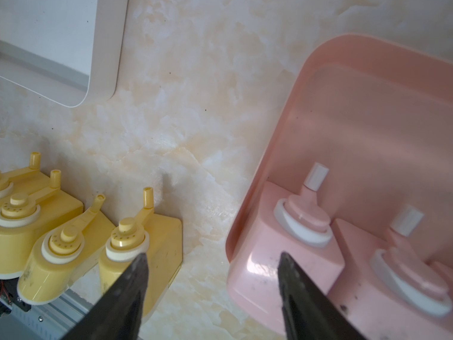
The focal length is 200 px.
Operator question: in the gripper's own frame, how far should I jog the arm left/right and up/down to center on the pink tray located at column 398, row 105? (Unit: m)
Go 0.138 metres right and 0.051 metres up.
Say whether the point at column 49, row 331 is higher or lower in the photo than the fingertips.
The point at column 49, row 331 is lower in the photo.
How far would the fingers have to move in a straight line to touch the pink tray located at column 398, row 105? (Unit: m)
Something like 0.171 metres.
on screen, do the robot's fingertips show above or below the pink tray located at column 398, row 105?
In the photo, the robot's fingertips are below the pink tray located at column 398, row 105.
